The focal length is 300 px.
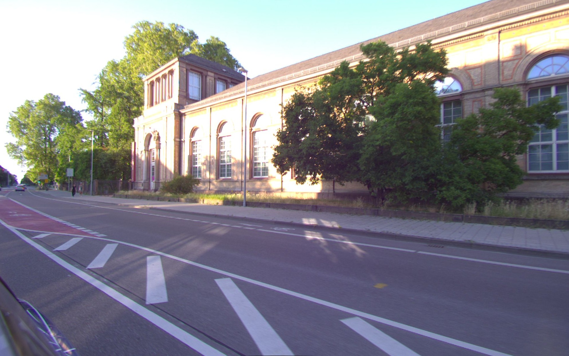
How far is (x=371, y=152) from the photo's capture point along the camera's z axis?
47.7ft

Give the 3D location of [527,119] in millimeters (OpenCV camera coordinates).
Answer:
(9743, -2191, 11668)

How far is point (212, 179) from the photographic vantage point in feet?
101

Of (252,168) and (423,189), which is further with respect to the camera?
(252,168)

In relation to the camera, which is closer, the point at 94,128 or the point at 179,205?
the point at 179,205

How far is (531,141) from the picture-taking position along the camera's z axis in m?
11.9

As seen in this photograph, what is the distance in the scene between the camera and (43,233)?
29.4 ft

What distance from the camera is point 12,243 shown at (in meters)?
7.45

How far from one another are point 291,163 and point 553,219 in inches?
434

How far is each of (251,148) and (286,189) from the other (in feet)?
18.9

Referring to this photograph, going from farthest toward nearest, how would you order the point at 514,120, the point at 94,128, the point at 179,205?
the point at 94,128, the point at 179,205, the point at 514,120

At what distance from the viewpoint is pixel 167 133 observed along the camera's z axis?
35560 millimetres

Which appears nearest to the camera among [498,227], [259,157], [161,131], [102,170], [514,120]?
[498,227]

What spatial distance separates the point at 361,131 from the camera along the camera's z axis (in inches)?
661

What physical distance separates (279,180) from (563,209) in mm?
17628

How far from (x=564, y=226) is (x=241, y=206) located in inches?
600

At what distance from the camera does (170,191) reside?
27.5 meters

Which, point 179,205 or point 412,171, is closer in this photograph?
point 412,171

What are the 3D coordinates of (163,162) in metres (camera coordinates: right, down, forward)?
(-14.13, -1.71, 35.93)

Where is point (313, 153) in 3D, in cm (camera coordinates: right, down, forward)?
(167, -115, 1493)

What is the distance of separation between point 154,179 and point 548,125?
36.2 meters

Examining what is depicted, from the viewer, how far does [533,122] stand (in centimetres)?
1161

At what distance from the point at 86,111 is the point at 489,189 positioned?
58397 millimetres
